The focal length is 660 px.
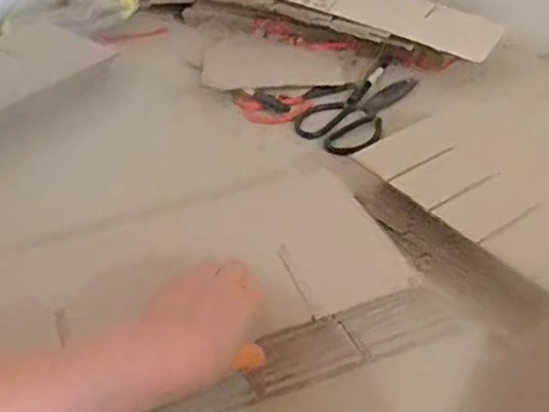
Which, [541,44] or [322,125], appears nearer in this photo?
[322,125]

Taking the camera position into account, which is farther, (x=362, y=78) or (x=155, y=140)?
(x=362, y=78)

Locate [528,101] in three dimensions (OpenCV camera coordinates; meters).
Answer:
(0.330, -0.135, 0.832)

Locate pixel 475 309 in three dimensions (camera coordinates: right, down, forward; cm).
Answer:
(17.9, 9.2, 57.3)

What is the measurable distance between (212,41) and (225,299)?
24.62 inches

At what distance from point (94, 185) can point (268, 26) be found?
0.422 m

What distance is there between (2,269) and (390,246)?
33.9 centimetres

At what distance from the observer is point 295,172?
677 millimetres

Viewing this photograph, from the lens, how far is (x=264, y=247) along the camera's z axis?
590 mm

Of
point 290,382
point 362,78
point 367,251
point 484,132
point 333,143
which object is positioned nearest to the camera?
point 290,382

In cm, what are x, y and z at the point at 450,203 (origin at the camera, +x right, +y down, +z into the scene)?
(16.9, -0.2, 61.9)

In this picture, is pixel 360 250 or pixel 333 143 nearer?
pixel 360 250

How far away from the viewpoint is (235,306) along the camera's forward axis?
1.504 feet

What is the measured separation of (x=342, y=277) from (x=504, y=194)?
18.3cm

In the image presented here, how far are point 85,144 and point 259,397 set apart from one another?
0.408 metres

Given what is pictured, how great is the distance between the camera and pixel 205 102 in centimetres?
86.0

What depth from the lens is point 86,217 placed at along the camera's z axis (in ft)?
2.127

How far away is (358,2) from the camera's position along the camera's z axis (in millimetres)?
941

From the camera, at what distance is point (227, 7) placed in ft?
3.382

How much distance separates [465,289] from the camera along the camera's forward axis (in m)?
0.592

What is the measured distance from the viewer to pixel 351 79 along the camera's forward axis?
894mm

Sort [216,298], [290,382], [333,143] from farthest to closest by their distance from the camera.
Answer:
[333,143] > [290,382] > [216,298]

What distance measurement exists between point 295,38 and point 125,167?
356mm
